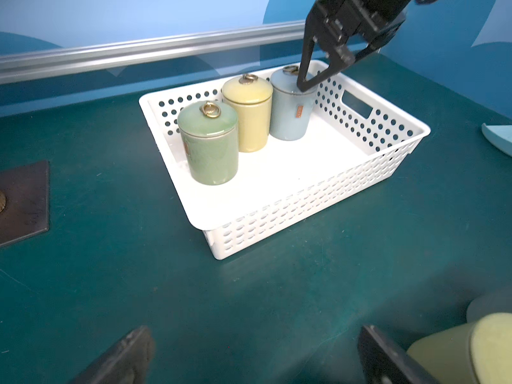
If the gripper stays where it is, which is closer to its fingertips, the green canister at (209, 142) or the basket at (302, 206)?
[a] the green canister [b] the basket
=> b
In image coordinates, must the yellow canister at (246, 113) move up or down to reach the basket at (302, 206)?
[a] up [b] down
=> b
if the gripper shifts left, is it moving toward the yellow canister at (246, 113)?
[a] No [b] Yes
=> b
